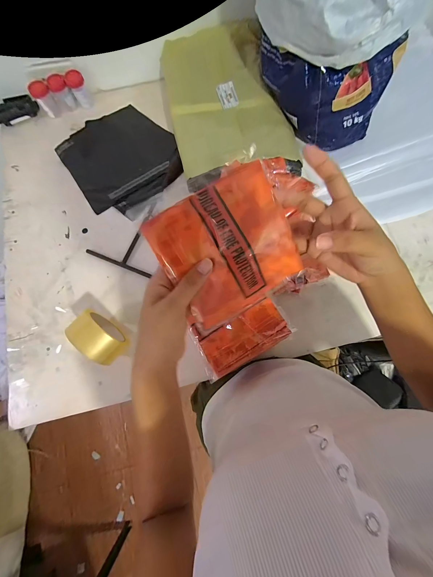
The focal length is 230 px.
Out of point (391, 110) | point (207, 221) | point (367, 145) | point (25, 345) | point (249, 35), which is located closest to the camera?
point (207, 221)

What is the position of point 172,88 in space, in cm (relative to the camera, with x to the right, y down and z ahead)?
(-10.5, -47.9, 56.1)

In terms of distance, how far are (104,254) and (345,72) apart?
59.4cm

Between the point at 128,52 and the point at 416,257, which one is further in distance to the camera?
the point at 128,52

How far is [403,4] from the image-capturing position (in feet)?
1.111

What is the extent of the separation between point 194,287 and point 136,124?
0.612 m

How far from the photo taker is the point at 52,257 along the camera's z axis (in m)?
0.533

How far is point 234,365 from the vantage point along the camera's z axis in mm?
325

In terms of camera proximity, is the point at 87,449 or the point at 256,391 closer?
the point at 256,391

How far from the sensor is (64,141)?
1.979 ft

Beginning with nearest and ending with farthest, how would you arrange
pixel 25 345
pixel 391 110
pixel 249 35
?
pixel 25 345 < pixel 249 35 < pixel 391 110

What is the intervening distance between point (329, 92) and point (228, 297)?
0.498m

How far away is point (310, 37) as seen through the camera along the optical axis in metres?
0.387

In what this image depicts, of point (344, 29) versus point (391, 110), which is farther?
point (391, 110)

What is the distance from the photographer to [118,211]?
0.553m

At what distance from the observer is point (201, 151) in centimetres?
51.7

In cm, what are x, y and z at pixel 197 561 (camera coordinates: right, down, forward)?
(-1.3, 19.4, 16.6)

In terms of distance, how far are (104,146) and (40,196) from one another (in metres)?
0.201

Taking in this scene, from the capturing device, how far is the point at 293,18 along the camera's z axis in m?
0.381

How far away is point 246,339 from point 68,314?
1.307 ft

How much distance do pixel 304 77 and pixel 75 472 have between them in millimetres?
1762

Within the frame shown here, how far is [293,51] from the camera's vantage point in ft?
1.400

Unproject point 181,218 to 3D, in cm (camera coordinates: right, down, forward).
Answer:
(-3.1, -6.1, 20.7)
